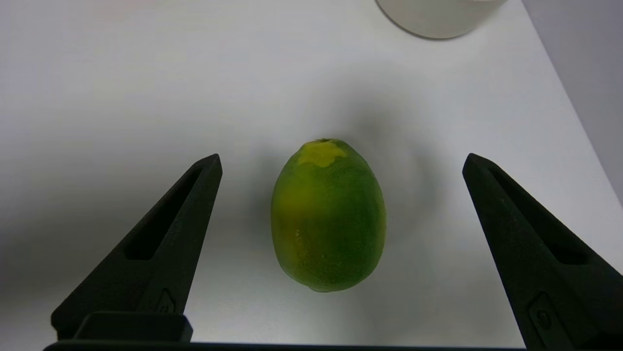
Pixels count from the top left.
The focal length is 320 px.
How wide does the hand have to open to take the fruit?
Close to 62 mm.
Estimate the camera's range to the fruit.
About 158 mm.
